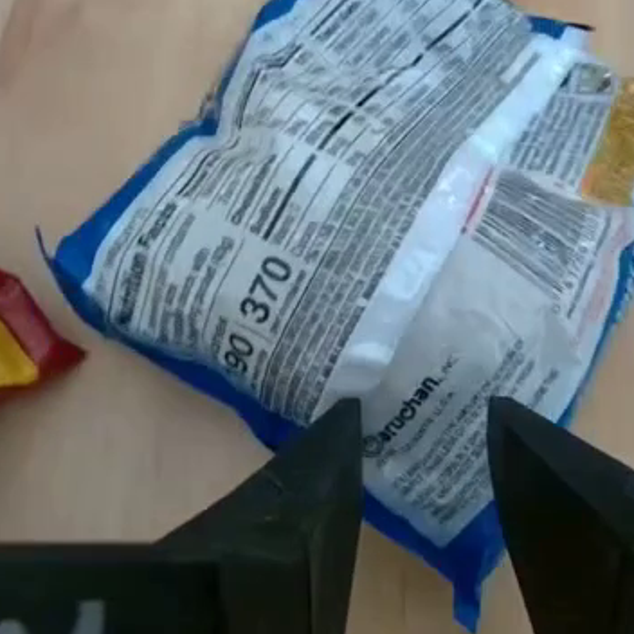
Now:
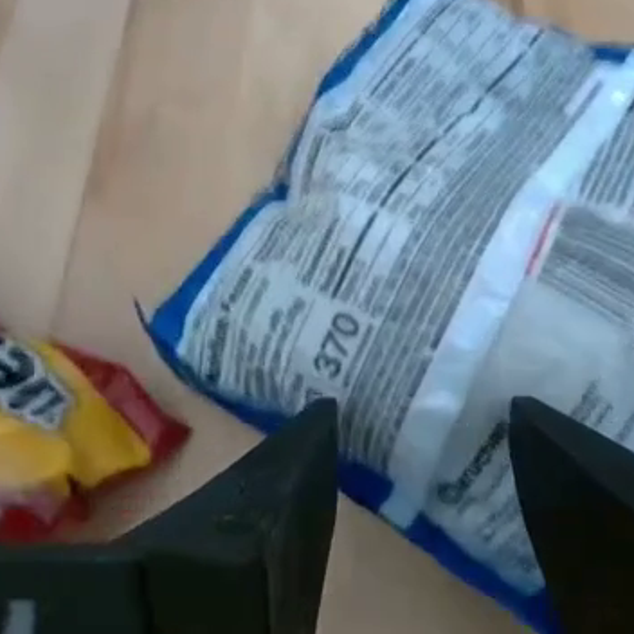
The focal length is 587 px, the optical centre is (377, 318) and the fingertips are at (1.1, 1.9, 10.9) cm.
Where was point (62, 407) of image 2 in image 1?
out of view
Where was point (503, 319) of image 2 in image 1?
[437, 274]
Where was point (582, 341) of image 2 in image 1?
[510, 300]
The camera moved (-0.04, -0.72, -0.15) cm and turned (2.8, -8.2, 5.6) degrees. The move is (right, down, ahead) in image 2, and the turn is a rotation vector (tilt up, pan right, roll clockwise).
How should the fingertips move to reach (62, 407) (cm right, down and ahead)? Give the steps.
Match in image 1: out of view, so can't triangulate
Depth by eye ≈ 12.3 cm
Right of the camera = (x - centre x) × depth / focal length = (62 - 377) × 12.3 / 587 = -6.6 cm
Down from the camera = (y - centre y) × depth / focal length = (407 - 318) × 12.3 / 587 = 1.9 cm
Offset = (right, down, depth) - fingertips = (-6.6, 1.9, 12.3) - (1.1, 1.9, 10.9) = (-7.7, 0.0, 1.4) cm
Would closing now pinch that exact spot? no
